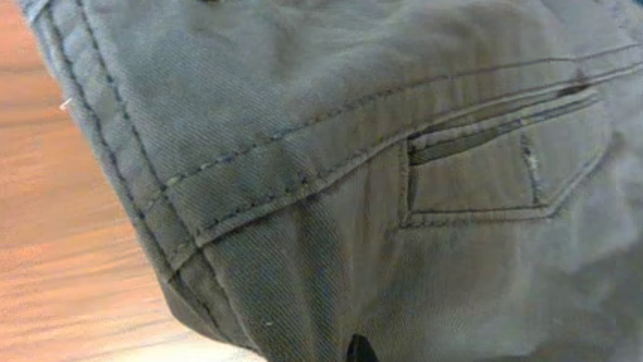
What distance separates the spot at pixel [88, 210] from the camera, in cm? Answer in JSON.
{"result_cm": 26.7}

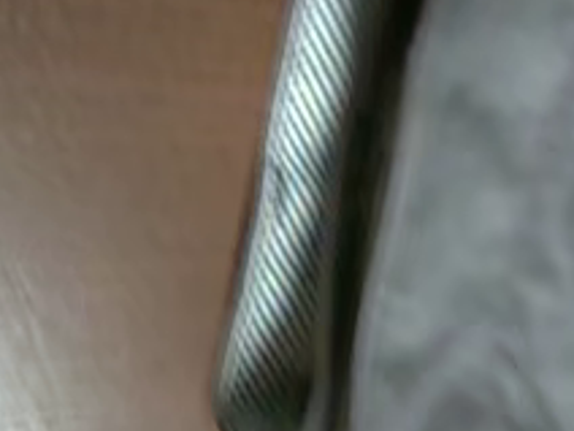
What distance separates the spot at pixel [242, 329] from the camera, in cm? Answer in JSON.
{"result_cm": 18.3}

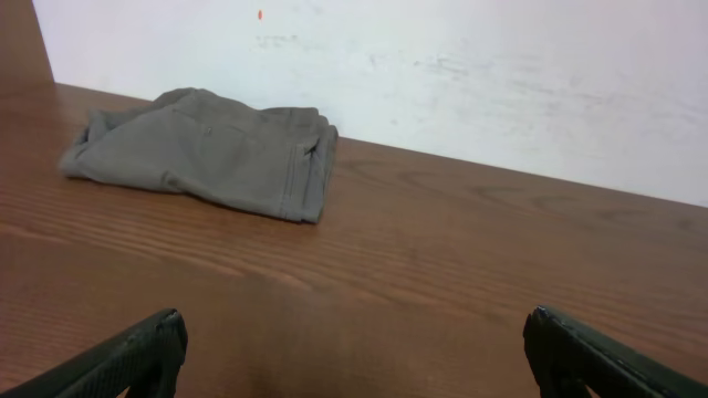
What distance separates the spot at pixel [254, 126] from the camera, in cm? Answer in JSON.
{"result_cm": 50.1}

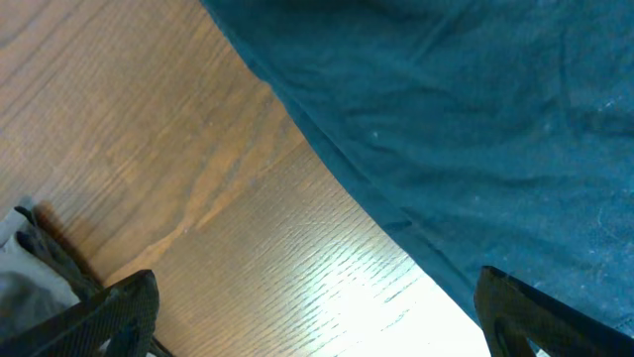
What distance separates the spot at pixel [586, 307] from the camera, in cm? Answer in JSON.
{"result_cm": 23.2}

